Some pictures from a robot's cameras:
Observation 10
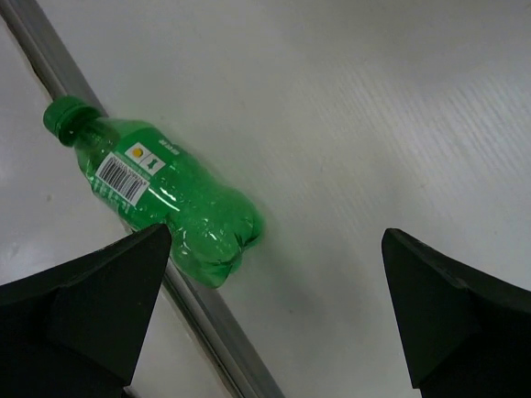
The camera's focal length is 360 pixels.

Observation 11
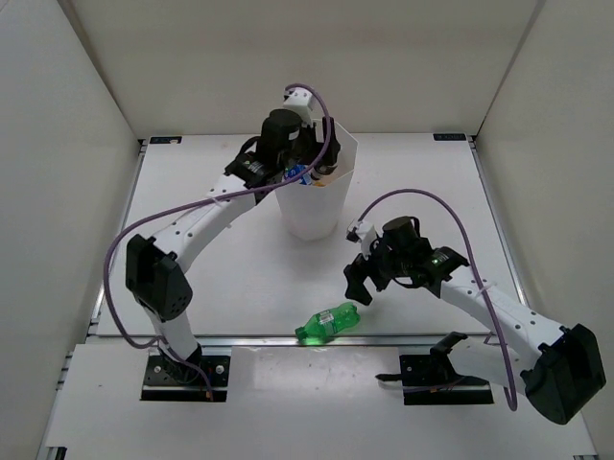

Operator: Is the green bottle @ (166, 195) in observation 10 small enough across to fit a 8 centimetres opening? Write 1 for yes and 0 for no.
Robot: 1
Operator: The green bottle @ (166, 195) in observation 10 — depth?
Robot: 21 centimetres
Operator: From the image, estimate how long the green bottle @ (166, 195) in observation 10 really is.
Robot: 16 centimetres
